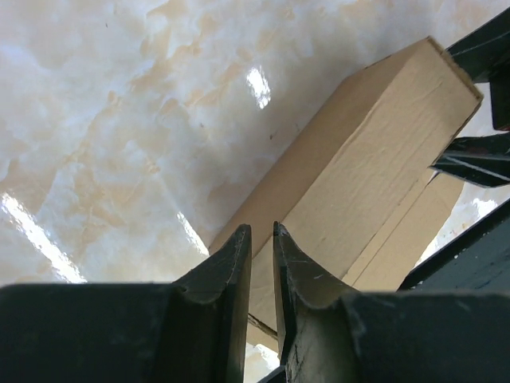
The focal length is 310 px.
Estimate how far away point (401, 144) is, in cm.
17.0
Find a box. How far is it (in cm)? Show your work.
Pixel: (349, 175)
Edge pixels: (257, 321), (462, 71)
Span in the image = √((462 - 257)² + (321 - 71)²) = 323 px
Real span ≈ 17.7 cm
Distance = focal length × real span / span in the image = 310 × 17.7 / 323 = 17.0 cm
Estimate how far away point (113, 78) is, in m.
0.20
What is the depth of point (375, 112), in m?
0.17
